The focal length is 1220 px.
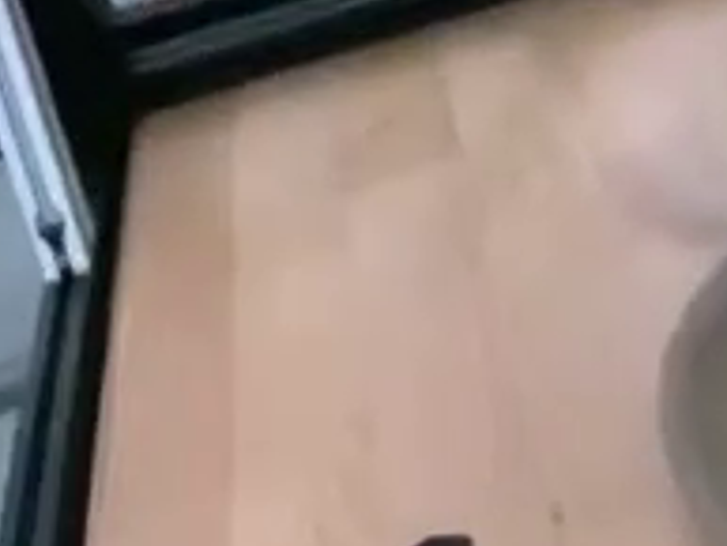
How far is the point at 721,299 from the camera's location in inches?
13.39

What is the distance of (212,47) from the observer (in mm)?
600

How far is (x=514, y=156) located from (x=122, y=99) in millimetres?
207

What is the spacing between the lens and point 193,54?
0.601 metres

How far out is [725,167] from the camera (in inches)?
17.32

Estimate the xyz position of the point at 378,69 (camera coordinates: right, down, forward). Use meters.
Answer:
(0.010, -0.091, 0.576)

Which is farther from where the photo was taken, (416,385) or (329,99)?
(329,99)

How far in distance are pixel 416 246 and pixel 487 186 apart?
39 mm

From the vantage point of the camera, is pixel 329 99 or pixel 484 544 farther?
pixel 329 99

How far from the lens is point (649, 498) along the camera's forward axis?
13.46 inches

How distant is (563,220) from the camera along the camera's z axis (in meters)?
0.450

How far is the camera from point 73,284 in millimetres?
526

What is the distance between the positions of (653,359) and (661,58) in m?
0.175

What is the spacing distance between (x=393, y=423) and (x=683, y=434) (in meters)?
0.113

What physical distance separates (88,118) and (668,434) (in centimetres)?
35.0

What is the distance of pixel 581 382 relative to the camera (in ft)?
1.268

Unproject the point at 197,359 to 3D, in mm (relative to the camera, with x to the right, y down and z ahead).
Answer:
(-57, 32, 463)

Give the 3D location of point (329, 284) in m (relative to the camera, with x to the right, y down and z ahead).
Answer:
(-0.011, 0.005, 0.471)

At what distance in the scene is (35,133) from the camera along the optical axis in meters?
0.543

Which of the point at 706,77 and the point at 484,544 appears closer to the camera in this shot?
the point at 484,544

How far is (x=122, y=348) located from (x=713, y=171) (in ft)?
0.756
